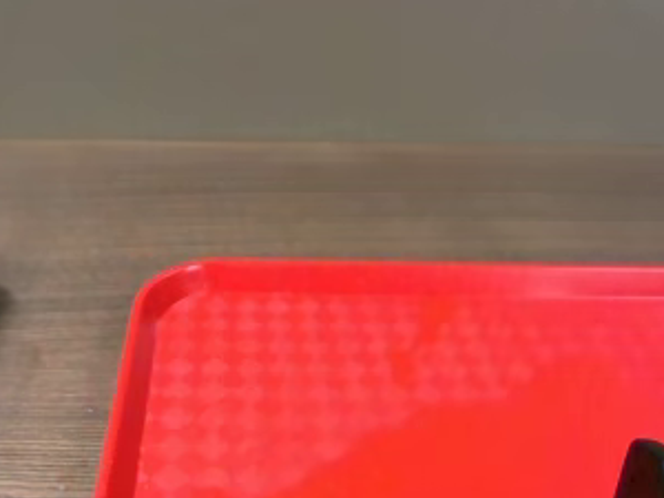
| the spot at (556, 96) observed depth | 64 cm |
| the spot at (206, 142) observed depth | 60 cm |
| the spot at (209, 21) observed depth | 56 cm |
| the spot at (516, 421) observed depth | 35 cm |
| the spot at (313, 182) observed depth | 55 cm |
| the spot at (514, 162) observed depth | 61 cm |
